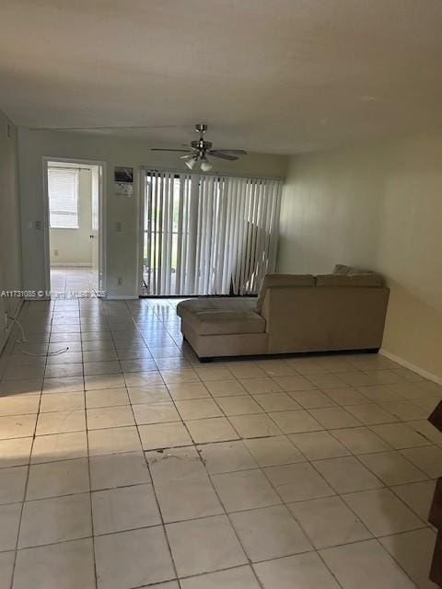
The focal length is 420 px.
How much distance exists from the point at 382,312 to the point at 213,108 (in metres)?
2.69

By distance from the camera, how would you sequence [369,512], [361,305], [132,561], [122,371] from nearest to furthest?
1. [132,561]
2. [369,512]
3. [122,371]
4. [361,305]

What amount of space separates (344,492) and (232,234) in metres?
5.04

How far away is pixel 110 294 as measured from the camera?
6398 mm

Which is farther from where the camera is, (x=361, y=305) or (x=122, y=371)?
(x=361, y=305)

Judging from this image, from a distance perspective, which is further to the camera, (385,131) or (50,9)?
(385,131)

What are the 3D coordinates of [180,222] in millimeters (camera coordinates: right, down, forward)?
(-622, -1123, 6496)

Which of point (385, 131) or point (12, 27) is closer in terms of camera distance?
point (12, 27)

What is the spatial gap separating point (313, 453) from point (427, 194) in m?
2.77

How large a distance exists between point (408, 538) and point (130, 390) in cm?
212

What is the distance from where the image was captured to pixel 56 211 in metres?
9.02

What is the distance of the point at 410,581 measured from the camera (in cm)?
171

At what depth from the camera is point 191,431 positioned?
2.75m

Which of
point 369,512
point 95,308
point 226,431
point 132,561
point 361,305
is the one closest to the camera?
point 132,561

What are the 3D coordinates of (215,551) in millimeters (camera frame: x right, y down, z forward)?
(-26, 1106, 1797)

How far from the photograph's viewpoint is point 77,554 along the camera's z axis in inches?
68.6

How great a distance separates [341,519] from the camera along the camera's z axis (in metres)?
2.03

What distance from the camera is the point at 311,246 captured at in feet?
19.9

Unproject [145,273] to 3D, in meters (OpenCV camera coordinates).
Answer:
(-1.19, -0.32, 6.53)

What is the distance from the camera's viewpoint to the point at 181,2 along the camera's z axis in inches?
71.8

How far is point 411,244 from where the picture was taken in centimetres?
417

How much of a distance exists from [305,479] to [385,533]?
0.48 metres

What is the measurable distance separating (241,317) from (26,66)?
2652 mm
